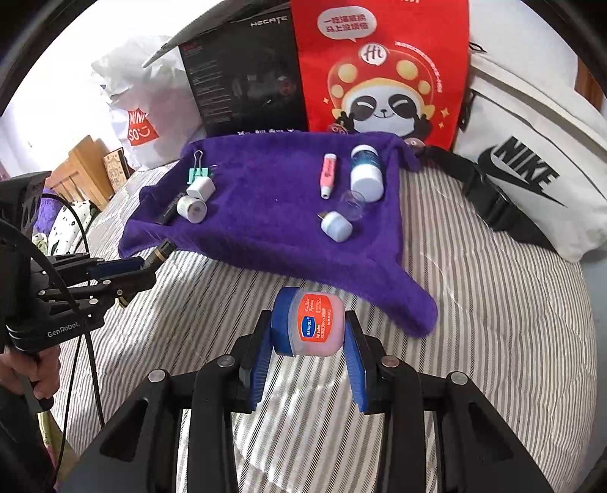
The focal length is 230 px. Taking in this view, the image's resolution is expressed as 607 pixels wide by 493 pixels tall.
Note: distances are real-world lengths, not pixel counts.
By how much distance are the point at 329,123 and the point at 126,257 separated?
0.358 meters

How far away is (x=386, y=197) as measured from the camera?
0.731 feet

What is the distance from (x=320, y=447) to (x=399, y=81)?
397 millimetres

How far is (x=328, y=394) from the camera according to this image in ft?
0.498

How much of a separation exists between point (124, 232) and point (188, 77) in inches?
11.44

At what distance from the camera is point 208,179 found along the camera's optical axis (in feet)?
0.926

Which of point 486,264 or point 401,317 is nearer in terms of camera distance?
point 401,317

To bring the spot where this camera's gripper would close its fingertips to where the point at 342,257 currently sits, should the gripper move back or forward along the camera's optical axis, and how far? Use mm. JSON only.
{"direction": "forward", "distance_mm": 47}

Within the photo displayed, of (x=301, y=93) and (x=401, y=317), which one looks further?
(x=301, y=93)

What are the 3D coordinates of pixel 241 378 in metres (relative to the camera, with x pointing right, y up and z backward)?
(-0.023, -0.042, -0.071)

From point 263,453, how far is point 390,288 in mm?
162

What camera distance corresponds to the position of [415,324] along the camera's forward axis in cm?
16.2

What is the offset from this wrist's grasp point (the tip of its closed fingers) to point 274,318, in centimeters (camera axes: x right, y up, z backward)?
(-1.7, 0.8, 2.2)

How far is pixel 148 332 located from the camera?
19.4cm

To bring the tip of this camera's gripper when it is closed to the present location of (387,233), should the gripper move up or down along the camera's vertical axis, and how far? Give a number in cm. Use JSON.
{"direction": "up", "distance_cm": 5.7}

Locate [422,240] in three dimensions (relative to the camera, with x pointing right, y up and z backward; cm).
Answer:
(11.9, 1.8, -22.2)

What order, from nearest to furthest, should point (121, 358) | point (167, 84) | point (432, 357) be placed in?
point (432, 357)
point (121, 358)
point (167, 84)

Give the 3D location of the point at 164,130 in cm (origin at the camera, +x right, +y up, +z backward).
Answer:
(-26.8, 23.8, -32.6)

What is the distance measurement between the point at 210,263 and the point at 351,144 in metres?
0.236

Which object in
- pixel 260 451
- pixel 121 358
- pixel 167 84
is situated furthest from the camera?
pixel 167 84

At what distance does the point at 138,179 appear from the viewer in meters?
0.398

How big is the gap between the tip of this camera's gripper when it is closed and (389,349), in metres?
0.081

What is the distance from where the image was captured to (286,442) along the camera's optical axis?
0.433ft

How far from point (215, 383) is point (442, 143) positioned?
38.2cm

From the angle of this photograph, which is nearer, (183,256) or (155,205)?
(183,256)

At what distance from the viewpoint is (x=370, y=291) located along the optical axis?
18.0cm

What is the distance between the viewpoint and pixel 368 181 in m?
0.228
